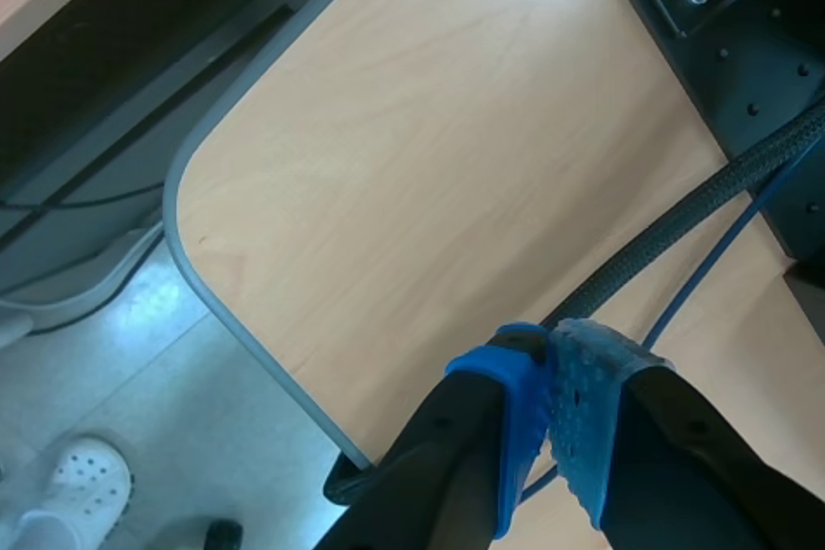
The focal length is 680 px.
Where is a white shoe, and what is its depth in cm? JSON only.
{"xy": [92, 483], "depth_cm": 100.4}
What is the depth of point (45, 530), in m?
0.94
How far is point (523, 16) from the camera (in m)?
0.30
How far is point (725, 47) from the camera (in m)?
0.31
